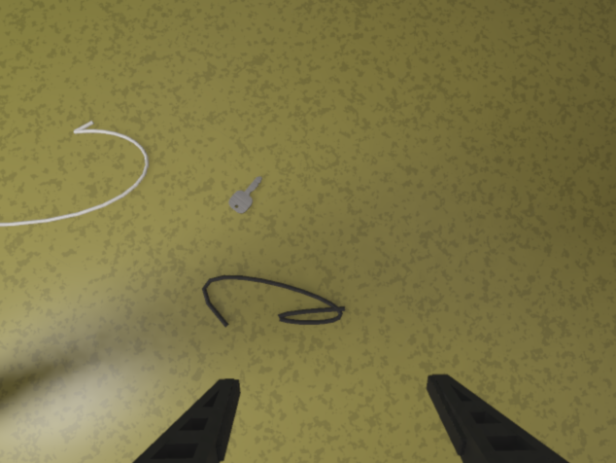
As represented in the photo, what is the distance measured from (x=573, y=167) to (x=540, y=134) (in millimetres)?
52

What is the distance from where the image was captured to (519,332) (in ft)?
1.00

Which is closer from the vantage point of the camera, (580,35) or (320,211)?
(320,211)

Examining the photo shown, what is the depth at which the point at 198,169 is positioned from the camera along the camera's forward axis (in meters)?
0.32

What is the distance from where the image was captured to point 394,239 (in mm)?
315

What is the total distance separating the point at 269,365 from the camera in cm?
29.2

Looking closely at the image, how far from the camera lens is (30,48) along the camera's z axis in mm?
333

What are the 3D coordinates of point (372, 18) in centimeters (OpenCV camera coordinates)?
(7.8, -25.6, 35.3)

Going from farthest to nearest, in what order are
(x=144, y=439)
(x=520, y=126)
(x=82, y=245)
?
(x=520, y=126) > (x=82, y=245) > (x=144, y=439)

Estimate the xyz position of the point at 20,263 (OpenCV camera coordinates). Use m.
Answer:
(-0.294, 0.033, 0.299)

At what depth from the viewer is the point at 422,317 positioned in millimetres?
304

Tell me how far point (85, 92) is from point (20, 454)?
370 millimetres

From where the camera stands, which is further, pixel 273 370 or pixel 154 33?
pixel 154 33

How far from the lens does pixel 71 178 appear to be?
0.31 meters

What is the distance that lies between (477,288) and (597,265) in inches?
5.41

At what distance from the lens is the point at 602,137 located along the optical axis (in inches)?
13.39

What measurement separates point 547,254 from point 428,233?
13.2 centimetres
